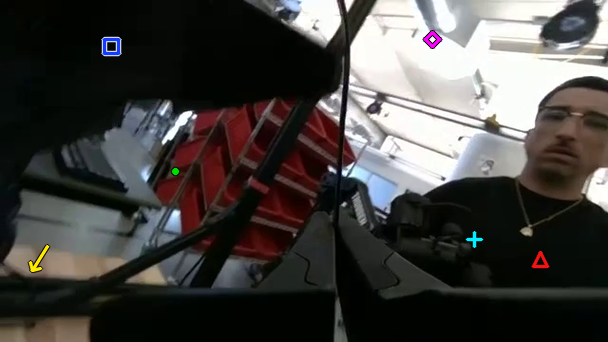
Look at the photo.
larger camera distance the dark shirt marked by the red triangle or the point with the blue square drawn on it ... the dark shirt marked by the red triangle
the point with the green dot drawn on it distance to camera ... 2.452 m
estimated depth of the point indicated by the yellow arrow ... 0.501 m
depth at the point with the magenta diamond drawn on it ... 2.617 m
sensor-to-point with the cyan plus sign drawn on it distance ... 0.734 m
